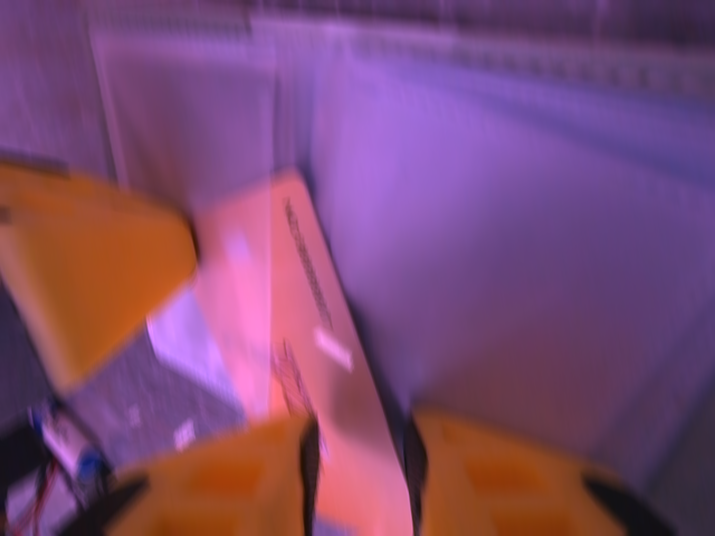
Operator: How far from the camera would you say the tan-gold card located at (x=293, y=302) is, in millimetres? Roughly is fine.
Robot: 97 millimeters
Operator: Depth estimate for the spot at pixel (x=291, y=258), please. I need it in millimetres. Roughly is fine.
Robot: 94 millimeters
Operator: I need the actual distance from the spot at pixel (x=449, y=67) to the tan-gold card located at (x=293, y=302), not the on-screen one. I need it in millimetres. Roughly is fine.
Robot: 57 millimeters
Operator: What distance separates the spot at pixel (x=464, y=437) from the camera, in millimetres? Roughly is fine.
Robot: 77 millimeters
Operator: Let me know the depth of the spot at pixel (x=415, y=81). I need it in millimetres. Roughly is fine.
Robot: 69 millimeters
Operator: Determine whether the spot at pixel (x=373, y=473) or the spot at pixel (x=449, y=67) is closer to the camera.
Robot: the spot at pixel (x=449, y=67)
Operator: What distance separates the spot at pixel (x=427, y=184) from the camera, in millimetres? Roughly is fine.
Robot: 73 millimeters
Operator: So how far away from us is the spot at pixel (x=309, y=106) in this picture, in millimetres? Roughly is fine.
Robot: 82 millimeters
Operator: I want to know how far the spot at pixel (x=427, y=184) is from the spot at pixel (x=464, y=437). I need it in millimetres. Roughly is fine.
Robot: 44 millimeters
